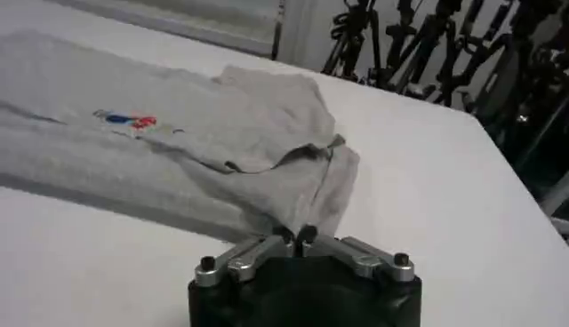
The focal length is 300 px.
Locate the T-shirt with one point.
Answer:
[179,151]

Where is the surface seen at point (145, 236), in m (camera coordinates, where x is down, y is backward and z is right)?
(0.055, -0.238, -0.116)

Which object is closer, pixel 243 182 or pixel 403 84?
pixel 243 182

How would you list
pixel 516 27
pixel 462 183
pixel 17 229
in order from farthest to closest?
pixel 516 27 → pixel 462 183 → pixel 17 229

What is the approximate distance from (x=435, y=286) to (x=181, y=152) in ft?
0.89

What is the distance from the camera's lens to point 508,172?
43.7cm

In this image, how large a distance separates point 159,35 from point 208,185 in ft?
1.77

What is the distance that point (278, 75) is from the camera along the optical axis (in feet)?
1.80

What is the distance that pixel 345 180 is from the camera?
1.104 feet

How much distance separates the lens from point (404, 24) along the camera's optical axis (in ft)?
3.19

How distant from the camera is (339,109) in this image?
50.0cm

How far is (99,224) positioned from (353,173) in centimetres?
26.1

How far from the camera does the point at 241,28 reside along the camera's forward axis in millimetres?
1083

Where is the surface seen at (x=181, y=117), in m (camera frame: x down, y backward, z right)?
(-0.067, -0.381, -0.138)

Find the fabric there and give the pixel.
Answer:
(295, 234)

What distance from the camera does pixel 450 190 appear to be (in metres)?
0.37

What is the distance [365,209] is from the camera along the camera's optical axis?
31.5 centimetres

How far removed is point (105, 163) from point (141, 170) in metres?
0.04

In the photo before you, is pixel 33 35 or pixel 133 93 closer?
pixel 133 93
